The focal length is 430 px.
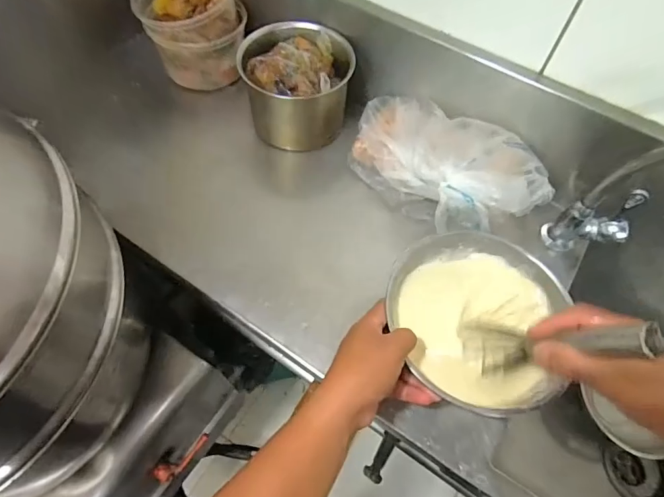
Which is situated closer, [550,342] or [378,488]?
[550,342]

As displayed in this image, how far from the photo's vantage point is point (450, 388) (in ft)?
1.361

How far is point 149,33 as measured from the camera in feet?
1.977

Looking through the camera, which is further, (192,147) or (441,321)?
(192,147)

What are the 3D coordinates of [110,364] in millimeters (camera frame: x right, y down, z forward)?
(-287, 151, 552)

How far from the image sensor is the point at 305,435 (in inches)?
12.12

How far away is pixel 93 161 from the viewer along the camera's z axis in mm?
610

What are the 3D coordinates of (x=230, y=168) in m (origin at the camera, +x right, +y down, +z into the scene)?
(-0.162, -0.127, 0.676)

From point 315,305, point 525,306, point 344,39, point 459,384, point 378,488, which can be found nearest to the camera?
point 459,384

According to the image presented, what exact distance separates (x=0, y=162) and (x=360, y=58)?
463 millimetres

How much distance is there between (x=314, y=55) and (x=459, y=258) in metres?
0.336

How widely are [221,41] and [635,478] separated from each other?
0.903 m

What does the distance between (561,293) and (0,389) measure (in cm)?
50.6

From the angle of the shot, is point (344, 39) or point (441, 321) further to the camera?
point (344, 39)

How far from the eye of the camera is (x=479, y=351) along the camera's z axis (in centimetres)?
43.1

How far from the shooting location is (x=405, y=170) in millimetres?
548

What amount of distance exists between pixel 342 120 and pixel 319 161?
0.243 ft

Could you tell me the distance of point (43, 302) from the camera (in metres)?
0.327

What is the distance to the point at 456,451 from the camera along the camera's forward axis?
0.440m

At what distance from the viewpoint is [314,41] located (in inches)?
23.88

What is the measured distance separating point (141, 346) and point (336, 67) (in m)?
0.483

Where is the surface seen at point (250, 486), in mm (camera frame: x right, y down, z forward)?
(-55, 160, 285)

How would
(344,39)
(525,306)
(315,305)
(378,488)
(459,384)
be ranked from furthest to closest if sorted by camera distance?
1. (378,488)
2. (344,39)
3. (315,305)
4. (525,306)
5. (459,384)
